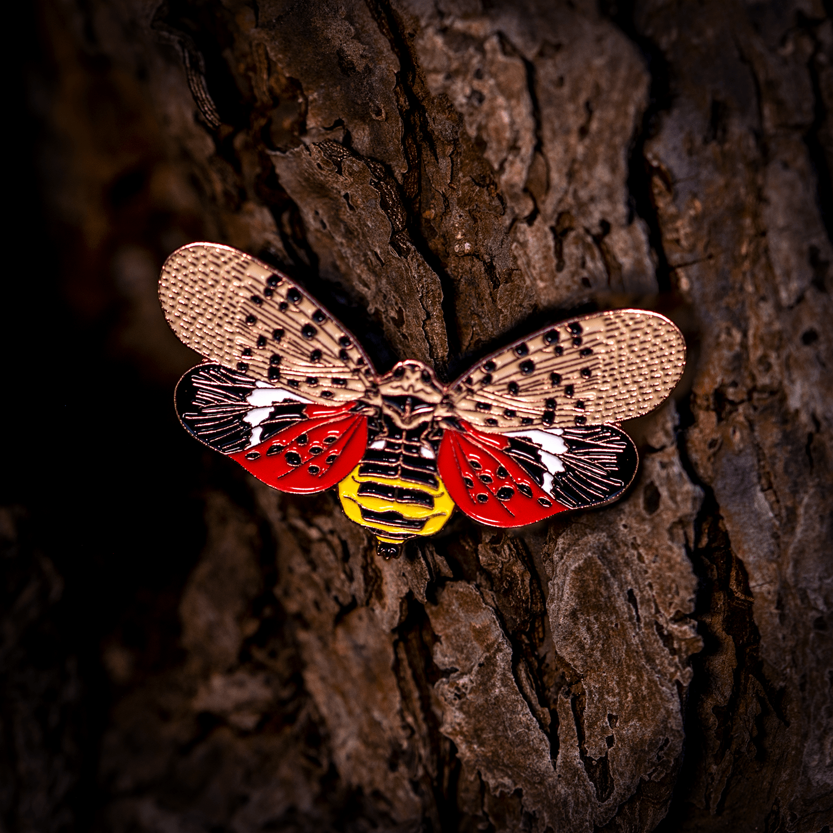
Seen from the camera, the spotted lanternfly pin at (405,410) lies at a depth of 3.0 inches.
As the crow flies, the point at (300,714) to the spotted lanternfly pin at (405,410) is 1.8 inches.
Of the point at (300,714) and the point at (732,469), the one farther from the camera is the point at (300,714).
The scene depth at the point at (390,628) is 3.4 inches.
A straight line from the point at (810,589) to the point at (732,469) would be 0.5 inches long.
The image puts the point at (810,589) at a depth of 2.9 inches.
